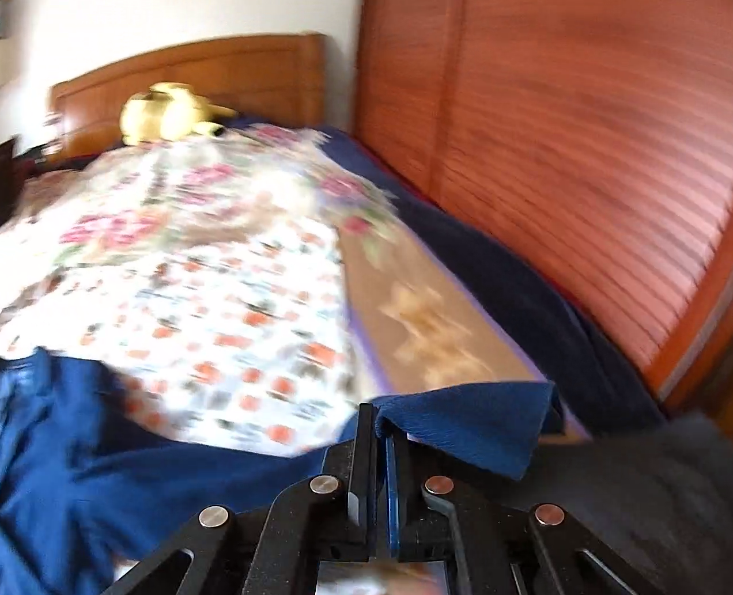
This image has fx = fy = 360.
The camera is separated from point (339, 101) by 166.6 cm.
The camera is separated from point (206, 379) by 39.2 cm.
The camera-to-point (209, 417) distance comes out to 35.0 cm.
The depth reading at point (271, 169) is 104.4 cm.
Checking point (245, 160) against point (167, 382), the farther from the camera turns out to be point (245, 160).
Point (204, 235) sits 70.0 cm from the camera.
